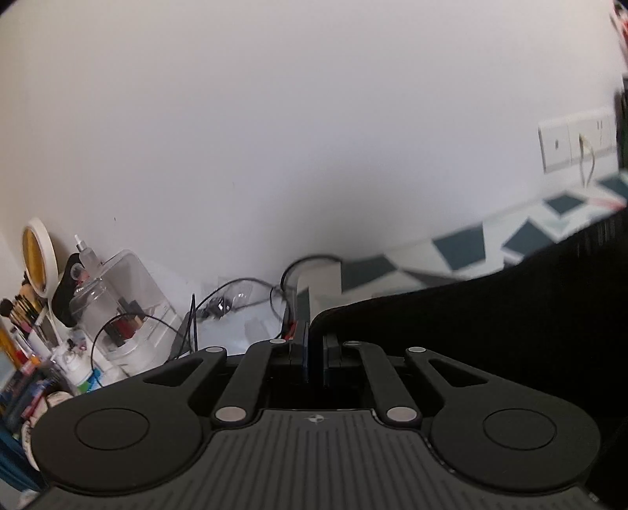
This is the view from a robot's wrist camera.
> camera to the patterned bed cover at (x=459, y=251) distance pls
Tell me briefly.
About 17.4 inches from the camera.
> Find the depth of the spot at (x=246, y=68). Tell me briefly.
Roughly 14.7 inches from the viewpoint.
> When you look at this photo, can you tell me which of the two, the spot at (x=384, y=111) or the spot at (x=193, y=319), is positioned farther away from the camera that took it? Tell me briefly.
The spot at (x=193, y=319) sits farther back.
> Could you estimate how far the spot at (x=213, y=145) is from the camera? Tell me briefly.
Close to 17.6 inches.
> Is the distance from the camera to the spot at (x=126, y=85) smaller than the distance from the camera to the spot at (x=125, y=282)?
yes
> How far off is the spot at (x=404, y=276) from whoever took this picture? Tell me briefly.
That's 17.7 inches.
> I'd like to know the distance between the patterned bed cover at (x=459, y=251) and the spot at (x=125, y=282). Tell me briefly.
About 26.8 inches apart.
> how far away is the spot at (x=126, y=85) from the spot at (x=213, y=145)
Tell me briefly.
Roughly 9.4 inches.
